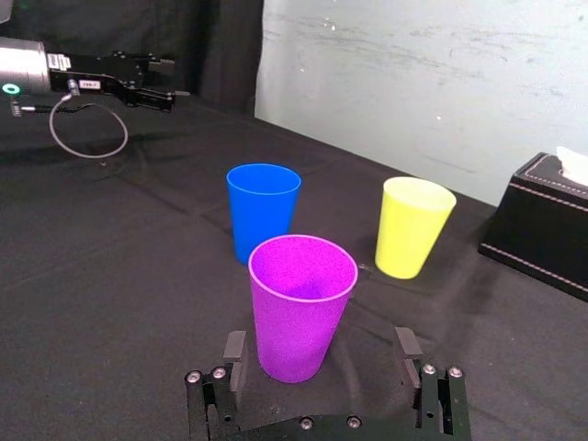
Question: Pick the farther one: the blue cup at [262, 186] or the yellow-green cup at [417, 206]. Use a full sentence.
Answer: Ranking the blue cup at [262, 186] and the yellow-green cup at [417, 206] by depth, the farther comes out as the blue cup.

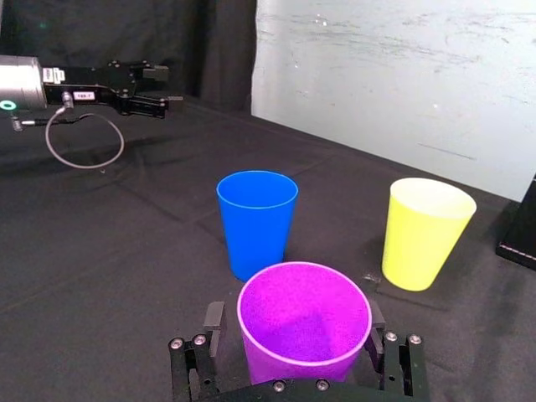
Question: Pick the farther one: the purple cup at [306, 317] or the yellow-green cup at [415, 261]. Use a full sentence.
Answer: Ranking the purple cup at [306, 317] and the yellow-green cup at [415, 261] by depth, the farther comes out as the yellow-green cup.

